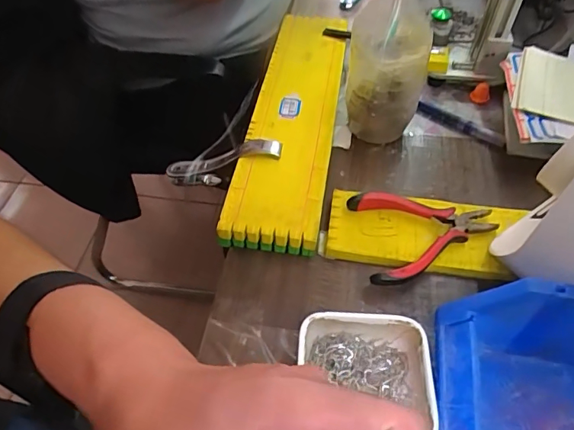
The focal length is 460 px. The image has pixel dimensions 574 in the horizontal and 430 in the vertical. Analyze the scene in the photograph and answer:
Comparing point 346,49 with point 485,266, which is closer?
point 485,266

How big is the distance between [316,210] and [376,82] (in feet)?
0.410

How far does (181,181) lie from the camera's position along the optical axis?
18.37 inches

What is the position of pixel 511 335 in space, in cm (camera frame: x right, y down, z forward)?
(14.5, 7.7, 30.1)

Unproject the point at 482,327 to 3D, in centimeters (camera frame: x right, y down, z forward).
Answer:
(12.5, 7.2, 29.9)

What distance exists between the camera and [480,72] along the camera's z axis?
0.495 m

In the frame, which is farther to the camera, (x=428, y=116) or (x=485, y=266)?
(x=428, y=116)

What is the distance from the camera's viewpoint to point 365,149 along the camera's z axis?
461mm

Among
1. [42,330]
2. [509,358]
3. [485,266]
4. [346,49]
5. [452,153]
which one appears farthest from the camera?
[346,49]

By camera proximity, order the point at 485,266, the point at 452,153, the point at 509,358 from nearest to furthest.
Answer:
the point at 509,358 < the point at 485,266 < the point at 452,153

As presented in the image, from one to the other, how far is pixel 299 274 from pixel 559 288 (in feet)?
0.573

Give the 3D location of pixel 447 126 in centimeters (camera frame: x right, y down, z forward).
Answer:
(16.6, -9.1, 48.3)

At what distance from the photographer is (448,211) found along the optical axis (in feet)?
1.224

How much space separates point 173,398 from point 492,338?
22.7 centimetres

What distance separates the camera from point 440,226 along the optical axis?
374 millimetres

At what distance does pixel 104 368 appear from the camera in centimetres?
19.2

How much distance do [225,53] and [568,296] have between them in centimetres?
61.1

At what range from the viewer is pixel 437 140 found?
471mm

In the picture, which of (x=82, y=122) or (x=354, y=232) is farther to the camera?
(x=82, y=122)

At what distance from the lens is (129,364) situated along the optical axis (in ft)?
0.633

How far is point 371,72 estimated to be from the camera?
397 mm

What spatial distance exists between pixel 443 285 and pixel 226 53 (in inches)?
20.77

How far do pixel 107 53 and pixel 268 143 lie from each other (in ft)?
1.322
